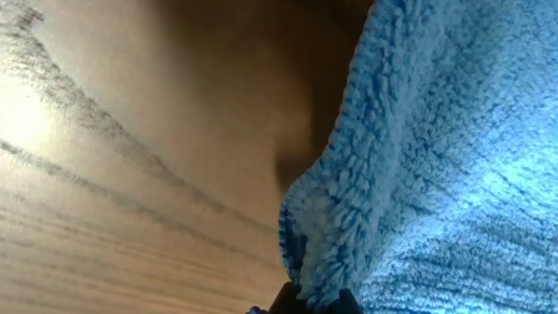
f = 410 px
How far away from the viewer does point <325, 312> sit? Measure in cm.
Estimated at 8.0 cm.
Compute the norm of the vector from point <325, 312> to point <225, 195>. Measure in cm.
The distance is about 5.8 cm.
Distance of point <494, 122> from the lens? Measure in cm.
About 12.8 cm.
